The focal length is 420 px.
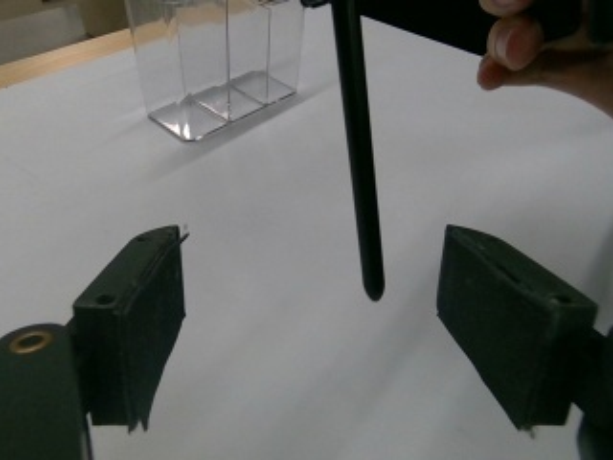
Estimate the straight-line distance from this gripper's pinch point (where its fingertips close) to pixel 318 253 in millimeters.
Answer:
136

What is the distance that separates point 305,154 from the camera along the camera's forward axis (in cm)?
31.6

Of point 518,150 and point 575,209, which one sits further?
point 518,150

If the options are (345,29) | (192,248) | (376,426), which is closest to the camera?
(345,29)

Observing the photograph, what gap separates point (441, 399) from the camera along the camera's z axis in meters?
0.195

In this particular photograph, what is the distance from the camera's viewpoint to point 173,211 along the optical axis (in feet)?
0.853

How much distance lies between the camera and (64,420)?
47 millimetres

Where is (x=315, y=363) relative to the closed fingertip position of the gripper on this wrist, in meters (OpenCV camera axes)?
(0.004, 0.057, 0.087)

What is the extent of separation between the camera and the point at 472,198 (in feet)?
0.981

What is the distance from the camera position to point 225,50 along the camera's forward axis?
0.947 feet

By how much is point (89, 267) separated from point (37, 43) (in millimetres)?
1967

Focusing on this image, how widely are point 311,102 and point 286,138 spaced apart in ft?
0.207

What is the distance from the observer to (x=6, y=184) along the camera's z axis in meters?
0.261

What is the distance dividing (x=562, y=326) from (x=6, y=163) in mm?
333

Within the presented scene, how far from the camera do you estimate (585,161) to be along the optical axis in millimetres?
344

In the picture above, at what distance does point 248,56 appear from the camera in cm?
30.9

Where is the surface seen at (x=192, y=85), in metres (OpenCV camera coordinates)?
(-0.080, -0.101, 0.284)

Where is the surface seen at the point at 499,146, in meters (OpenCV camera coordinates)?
(0.154, -0.067, 0.349)

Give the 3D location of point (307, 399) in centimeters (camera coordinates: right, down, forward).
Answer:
(0.0, 7.6, 18.7)

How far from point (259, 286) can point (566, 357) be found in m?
0.170

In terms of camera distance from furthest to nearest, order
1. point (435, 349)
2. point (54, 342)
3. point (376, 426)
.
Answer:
point (435, 349) > point (376, 426) > point (54, 342)

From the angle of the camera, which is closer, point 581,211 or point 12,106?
point 581,211

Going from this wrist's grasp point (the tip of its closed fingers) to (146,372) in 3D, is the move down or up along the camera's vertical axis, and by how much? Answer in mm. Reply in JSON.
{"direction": "down", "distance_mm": 20}

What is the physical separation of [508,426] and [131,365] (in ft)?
0.594

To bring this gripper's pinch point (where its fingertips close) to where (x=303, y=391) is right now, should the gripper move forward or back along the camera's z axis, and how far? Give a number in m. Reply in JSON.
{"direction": "forward", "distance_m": 0.077}

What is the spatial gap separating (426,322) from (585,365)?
0.155 metres

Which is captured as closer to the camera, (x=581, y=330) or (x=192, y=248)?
(x=581, y=330)
